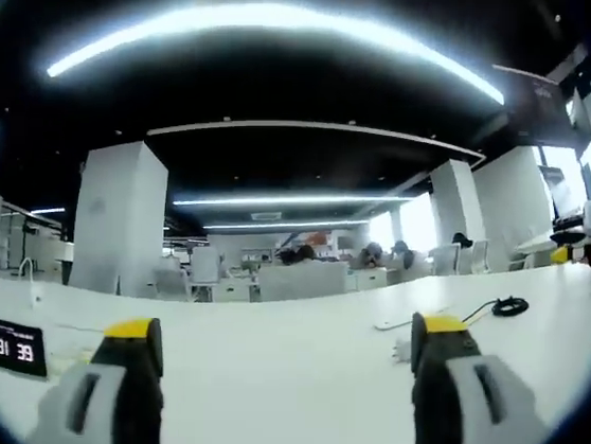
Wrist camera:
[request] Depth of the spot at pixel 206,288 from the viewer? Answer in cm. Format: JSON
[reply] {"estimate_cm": 250.3}
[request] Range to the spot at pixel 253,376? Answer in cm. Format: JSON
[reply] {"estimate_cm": 26.3}
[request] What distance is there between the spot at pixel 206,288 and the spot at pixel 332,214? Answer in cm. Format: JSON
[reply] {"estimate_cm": 381.5}
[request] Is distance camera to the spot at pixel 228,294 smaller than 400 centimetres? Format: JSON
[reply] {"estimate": true}
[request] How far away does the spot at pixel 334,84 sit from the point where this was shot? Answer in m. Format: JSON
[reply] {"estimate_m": 2.151}
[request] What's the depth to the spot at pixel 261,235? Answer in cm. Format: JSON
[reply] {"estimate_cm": 531.9}
